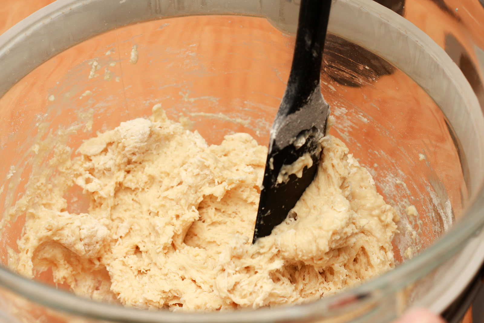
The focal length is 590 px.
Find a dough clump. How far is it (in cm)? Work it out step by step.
Position in the image: (201, 224)
Edge pixels: (27, 215), (393, 233)
Apparent size = sqrt((393 - 27)^2 + (233 - 215)^2) = 366 px
True size ≈ 18.0 cm
Depth = focal length * true size / apparent size = 590 * 18.0 / 366 = 29.0 cm
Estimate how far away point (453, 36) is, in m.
0.269
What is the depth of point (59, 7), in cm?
29.0
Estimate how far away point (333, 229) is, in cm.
24.9
